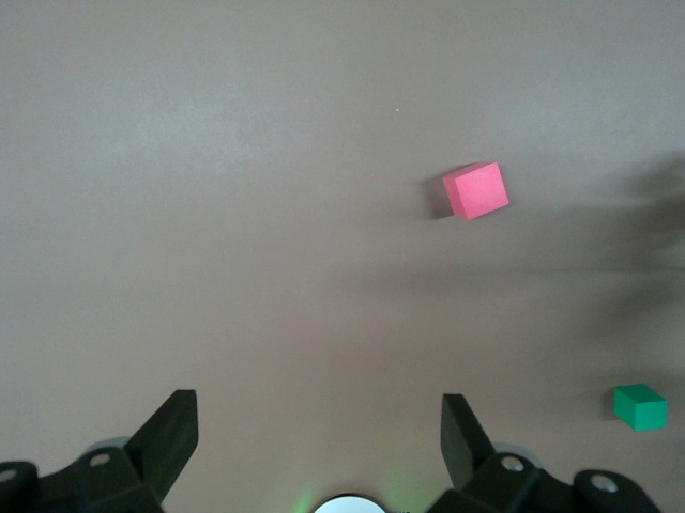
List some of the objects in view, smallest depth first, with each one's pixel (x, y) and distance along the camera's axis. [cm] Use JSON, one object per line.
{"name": "pink cube", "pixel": [476, 189], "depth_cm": 54.5}
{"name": "green cube", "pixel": [639, 406], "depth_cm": 63.9}

